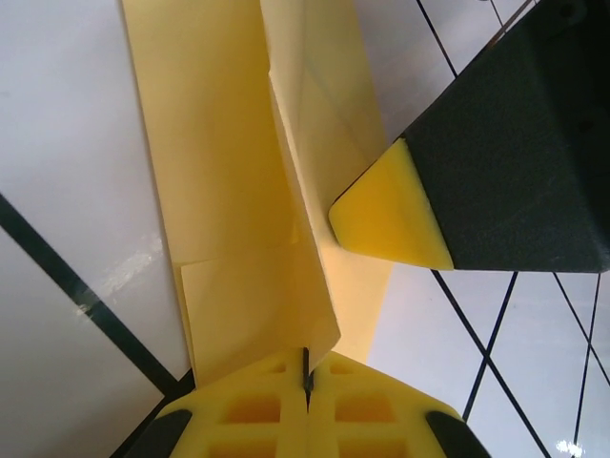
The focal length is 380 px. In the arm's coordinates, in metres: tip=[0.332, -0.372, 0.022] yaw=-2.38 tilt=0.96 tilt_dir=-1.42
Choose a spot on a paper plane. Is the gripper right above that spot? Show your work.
Paper plane: at (219, 143)
Spot straight below the gripper: (280, 365)
Error right in the picture ≈ -0.024 m
Error up in the picture ≈ 0.059 m
Picture right, in the arm's axes = (cos(yaw), sin(yaw)) = (cos(-2.38), sin(-2.38)) = (-0.724, -0.690)
Picture up, in the arm's axes = (-sin(yaw), cos(yaw)) = (0.690, -0.724)
Move = error right × picture right + error up × picture up = -0.024 × (-0.724, -0.690) + 0.059 × (0.690, -0.724) = (0.058, -0.026) m
Goal = tip + move = (0.332, -0.372) + (0.058, -0.026) = (0.390, -0.398) m
Length of the move = √(0.058² + (-0.026)²) = 0.064 m
Lined up (within 0.02 m)? 0.064 ≥ 0.02, so no
